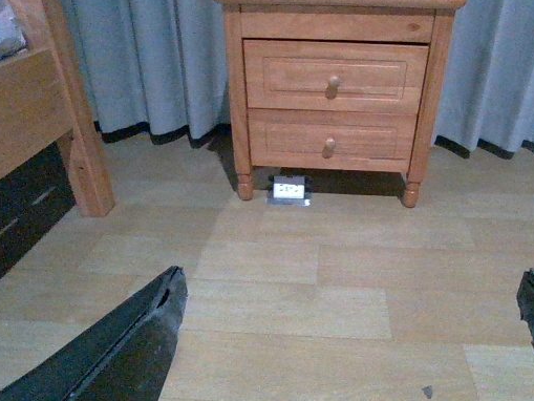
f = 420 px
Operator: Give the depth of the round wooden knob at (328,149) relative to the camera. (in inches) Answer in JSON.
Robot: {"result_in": 37.4}
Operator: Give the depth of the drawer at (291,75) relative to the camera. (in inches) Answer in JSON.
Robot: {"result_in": 34.2}
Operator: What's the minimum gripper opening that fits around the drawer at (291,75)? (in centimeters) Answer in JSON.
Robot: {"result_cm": 14.0}
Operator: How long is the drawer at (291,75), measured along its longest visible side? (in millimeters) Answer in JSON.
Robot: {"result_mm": 365}
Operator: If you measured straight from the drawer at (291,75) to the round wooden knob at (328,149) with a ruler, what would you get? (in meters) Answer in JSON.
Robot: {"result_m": 0.185}
